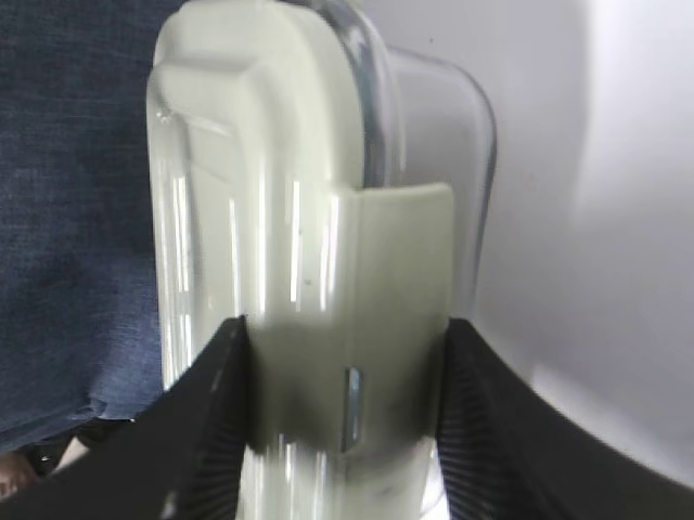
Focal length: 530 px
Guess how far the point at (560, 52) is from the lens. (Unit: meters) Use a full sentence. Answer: Measured from the camera, the point at (560, 52) is 0.120 meters away.
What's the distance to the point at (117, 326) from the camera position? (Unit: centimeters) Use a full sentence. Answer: Seen from the camera, the point at (117, 326) lies at a depth of 21.1 centimeters.
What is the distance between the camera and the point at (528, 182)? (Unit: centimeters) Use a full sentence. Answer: The camera is separated from the point at (528, 182) by 13.2 centimeters.
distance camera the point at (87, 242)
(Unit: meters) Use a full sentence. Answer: The point at (87, 242) lies at roughly 0.182 meters from the camera.
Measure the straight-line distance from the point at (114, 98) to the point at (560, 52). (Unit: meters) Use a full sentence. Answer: The distance of the point at (114, 98) from the point at (560, 52) is about 0.133 meters.
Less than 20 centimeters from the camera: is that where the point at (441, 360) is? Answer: yes
